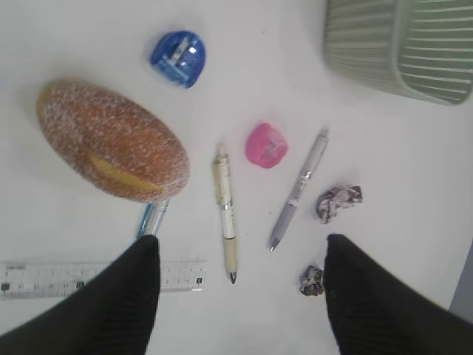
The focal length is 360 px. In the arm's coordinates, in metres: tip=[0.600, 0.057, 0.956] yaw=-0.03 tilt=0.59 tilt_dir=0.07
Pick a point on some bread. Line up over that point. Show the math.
Bread: at (113, 141)
Where the gripper would land: (123, 160)
Offset right in the picture: about -0.004 m
Offset up in the picture: about 0.013 m
Picture right, in the arm's axes = (cos(yaw), sin(yaw)) = (cos(-0.03), sin(-0.03)) = (1.000, -0.030)
Picture up, in the arm's axes = (-sin(yaw), cos(yaw)) = (0.030, 1.000)
Move = offset right * picture right + offset up * picture up = -0.004 * (1.000, -0.030) + 0.013 * (0.030, 1.000) = (-0.004, 0.013) m
Goal = tip + move = (0.600, 0.057) + (-0.004, 0.013) = (0.596, 0.070) m
Length of the move = sqrt((-0.004)^2 + 0.013^2) = 0.014 m
Already lined up (within 0.02 m)? 0.014 < 0.02, so yes
